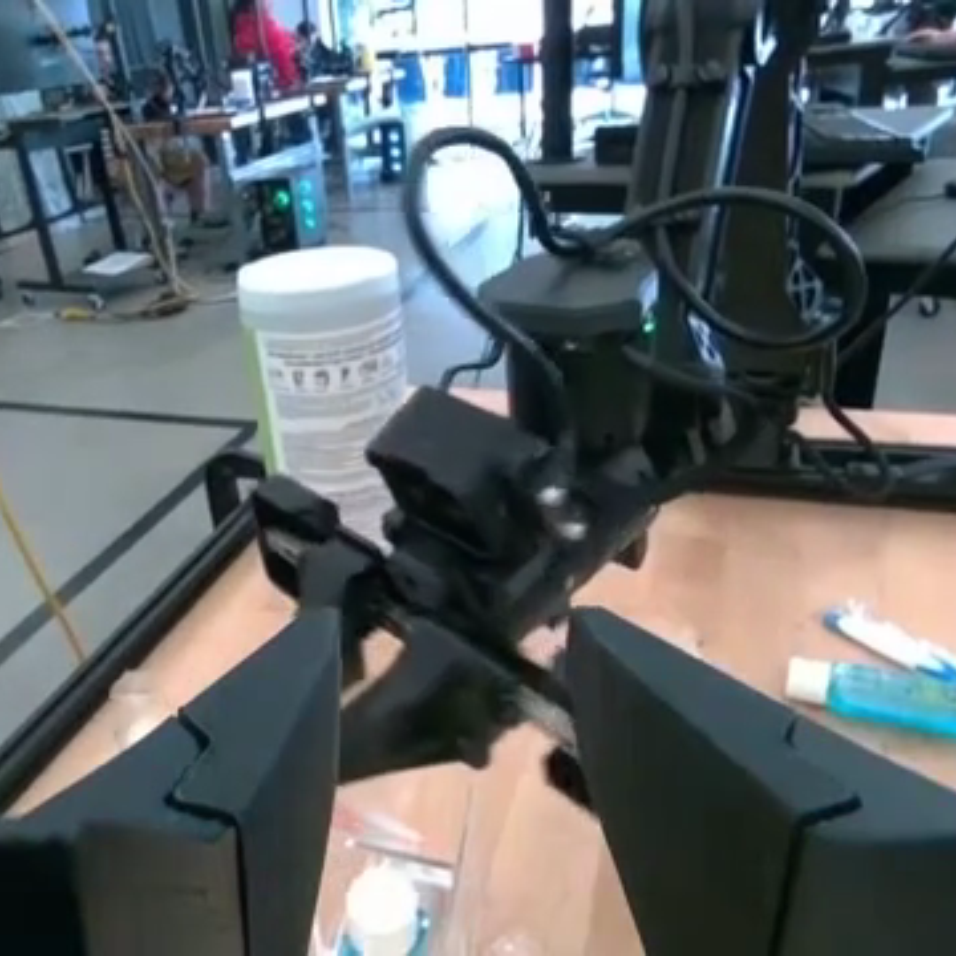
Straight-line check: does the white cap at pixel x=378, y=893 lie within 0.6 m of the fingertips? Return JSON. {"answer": true}
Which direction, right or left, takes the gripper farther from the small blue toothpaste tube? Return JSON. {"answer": "left"}
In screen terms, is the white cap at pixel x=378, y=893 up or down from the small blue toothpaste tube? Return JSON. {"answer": "down"}
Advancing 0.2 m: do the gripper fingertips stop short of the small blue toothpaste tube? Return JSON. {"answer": true}
